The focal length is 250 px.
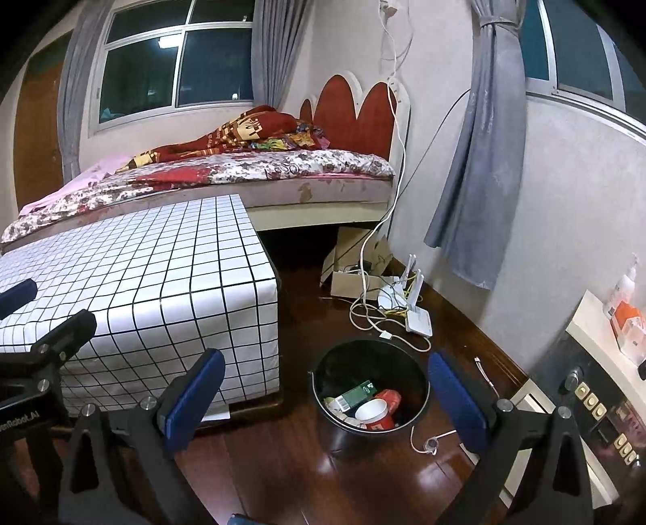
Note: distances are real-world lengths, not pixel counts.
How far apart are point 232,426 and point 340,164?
99.1cm

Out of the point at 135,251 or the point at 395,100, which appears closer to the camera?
the point at 135,251

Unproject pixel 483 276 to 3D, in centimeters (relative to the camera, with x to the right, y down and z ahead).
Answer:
(45.0, -0.8, 60.6)

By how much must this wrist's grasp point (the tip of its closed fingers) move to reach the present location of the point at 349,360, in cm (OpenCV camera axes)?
(5.5, 15.5, 42.8)

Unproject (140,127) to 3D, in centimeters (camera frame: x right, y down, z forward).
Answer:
(-158.1, -129.3, 137.8)

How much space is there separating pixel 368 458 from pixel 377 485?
0.08m

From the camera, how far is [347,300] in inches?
40.95

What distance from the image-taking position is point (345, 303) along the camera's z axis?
3.368ft

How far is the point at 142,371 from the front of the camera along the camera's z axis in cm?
30.4

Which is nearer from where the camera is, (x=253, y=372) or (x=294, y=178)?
(x=253, y=372)

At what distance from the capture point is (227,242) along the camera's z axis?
0.43 m

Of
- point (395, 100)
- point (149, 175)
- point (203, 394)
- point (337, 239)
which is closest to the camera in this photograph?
point (203, 394)

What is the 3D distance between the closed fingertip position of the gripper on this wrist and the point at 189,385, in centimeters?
7.4

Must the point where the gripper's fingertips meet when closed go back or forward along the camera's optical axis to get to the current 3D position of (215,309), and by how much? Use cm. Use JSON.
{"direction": "forward", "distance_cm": 18.3}

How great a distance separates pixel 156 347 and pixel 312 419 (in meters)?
0.45

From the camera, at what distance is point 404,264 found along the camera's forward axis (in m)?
1.17

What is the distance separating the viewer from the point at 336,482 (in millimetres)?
434

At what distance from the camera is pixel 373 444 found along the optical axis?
526 mm

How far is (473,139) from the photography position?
1.801 feet

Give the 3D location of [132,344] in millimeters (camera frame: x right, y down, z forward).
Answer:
(-275, 93, 267)

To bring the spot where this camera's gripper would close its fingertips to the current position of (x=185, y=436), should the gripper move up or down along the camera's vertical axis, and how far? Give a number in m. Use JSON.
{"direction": "down", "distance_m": 0.019}

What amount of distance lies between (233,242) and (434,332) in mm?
804

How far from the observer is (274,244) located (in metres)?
1.42

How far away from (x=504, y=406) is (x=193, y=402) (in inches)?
4.42

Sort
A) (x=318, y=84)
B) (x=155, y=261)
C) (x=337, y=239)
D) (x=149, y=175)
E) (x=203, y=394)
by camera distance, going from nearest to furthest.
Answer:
1. (x=203, y=394)
2. (x=155, y=261)
3. (x=149, y=175)
4. (x=337, y=239)
5. (x=318, y=84)

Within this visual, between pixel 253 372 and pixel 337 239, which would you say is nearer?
pixel 253 372

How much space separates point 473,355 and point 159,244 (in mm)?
1039
